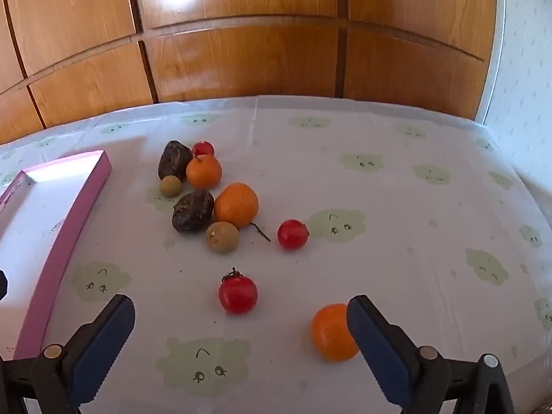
**For a grab at the centre of this view, which way would the grab be too far relative to the shallow pink-rimmed tray at pixel (27,236), right or left?**
right

**Turned upside down by a half turn, would the image show the shallow pink-rimmed tray at pixel (27,236) in its right half?**
yes

